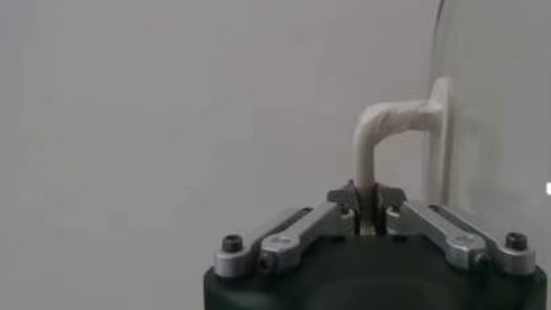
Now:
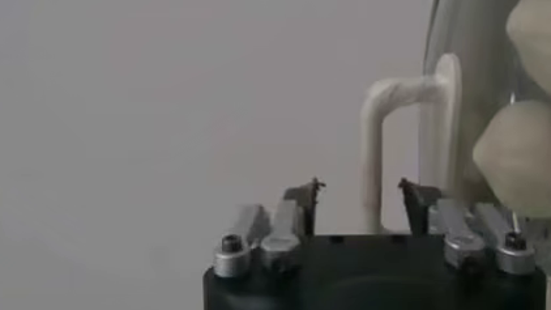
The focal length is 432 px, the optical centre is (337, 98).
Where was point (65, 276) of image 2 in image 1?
[269, 141]
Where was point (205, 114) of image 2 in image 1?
[410, 24]
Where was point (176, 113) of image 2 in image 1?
[385, 19]
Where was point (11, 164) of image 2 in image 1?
[246, 40]
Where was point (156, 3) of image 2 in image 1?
out of view
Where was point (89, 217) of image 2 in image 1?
[297, 95]
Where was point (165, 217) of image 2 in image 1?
[359, 108]
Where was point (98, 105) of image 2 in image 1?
[321, 2]
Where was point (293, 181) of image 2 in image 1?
[482, 98]
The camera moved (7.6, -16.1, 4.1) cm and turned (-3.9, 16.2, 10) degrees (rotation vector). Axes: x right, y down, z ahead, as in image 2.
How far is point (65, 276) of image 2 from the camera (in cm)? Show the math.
Same point in image 1: (269, 141)
Lens distortion: small
Without the rotation = (269, 141) rotated by (3.9, -16.2, -10) degrees = (143, 137)
Parallax in y = 137 - 276 = -139 px
Pixels from centre = 137 - 98 = 39 px
Depth = (focal length * move down - pixels from centre * move ahead) / parallax = (432 * (-16.1) - 39 * 4.1) / (-139) = (-6955.2 - 159.9) / (-139) = -7115.1 / (-139) = 51.2 cm
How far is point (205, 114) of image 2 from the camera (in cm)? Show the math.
Same point in image 1: (410, 24)
Lens distortion: small
Without the rotation = (410, 24) rotated by (3.9, -16.2, -10) degrees = (271, -7)
Parallax in y = -7 - 114 = -121 px
Pixels from centre = -7 - 98 = -105 px
Depth = (focal length * move down - pixels from centre * move ahead) / parallax = (432 * (-16.1) - (-105) * 4.1) / (-121) = (-6955.2 - (-430.5)) / (-121) = -6524.7 / (-121) = 53.9 cm
